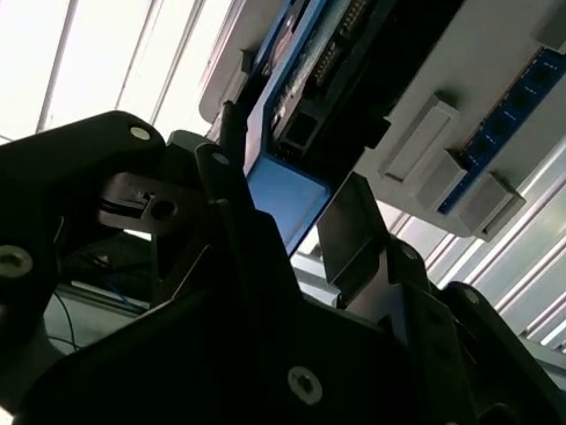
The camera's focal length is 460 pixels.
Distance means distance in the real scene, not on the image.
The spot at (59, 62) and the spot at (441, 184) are 23.4 centimeters apart.
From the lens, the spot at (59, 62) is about 25.0 centimeters away.
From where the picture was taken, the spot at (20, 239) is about 6.7 centimeters away.
